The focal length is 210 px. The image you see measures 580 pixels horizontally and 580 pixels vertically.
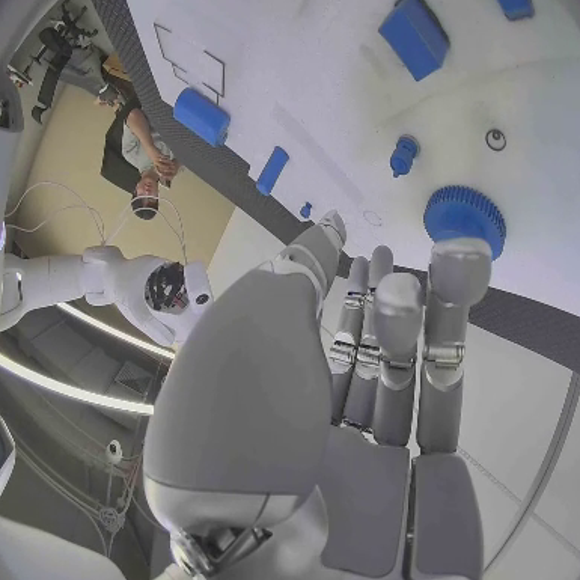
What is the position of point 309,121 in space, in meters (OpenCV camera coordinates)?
(0.014, -0.106, 0.141)

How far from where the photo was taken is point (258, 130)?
0.194 m

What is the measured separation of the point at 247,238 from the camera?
151.4 centimetres

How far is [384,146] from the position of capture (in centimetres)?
11.6

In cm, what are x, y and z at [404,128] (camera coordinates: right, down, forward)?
(6.5, -7.6, 9.4)

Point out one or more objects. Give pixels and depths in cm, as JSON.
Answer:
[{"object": "blue gear", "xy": [466, 217], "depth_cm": 9.5}]

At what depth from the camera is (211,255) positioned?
164.7cm

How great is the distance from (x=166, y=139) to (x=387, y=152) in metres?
0.539

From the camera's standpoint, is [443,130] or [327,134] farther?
[327,134]

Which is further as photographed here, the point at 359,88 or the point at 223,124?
the point at 223,124

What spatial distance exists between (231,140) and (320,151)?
0.154 metres

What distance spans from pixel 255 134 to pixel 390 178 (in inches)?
5.97

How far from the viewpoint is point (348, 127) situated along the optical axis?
0.122 metres

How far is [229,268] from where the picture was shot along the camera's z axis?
4.952 feet

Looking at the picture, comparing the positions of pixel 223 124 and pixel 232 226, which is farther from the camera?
pixel 232 226

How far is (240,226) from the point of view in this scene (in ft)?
5.108

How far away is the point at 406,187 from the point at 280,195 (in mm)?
184

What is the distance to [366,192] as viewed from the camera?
174 millimetres
